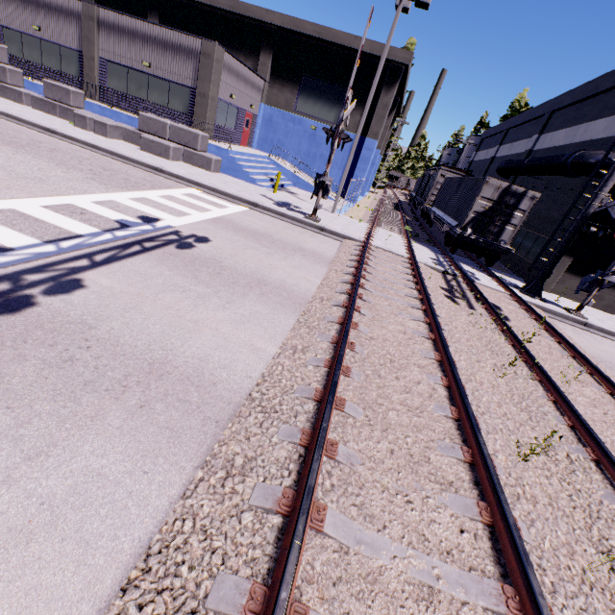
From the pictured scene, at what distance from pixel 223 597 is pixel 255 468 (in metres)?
1.05

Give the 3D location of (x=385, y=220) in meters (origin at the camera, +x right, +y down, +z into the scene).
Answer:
(5.73, -6.36, 22.50)

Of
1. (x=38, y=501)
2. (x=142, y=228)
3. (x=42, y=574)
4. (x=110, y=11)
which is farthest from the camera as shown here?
(x=110, y=11)

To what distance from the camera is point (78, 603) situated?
207cm

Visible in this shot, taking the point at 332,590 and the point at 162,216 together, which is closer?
the point at 332,590

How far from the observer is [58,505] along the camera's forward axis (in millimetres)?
2500

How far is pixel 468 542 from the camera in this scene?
3057 millimetres

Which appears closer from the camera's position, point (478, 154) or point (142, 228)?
point (142, 228)

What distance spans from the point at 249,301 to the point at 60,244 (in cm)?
391

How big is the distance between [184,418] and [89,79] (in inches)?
1036

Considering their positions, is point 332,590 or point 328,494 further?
point 328,494

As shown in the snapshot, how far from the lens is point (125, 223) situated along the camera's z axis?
810 cm

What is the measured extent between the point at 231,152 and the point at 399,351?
56.7 ft

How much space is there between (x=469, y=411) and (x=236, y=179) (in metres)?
18.0

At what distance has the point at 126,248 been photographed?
686cm

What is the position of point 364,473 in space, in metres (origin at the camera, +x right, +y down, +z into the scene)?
(0.63, 1.83, 3.39)

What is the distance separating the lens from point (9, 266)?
505 centimetres

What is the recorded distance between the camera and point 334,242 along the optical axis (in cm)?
1304

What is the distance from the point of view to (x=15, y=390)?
3.24m

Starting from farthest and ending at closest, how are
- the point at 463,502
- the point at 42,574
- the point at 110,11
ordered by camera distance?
the point at 110,11 → the point at 463,502 → the point at 42,574

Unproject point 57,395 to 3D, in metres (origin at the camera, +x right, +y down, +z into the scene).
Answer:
(-2.71, 0.95, 3.33)

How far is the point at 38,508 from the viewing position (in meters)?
2.45

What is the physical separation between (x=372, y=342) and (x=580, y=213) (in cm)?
1268
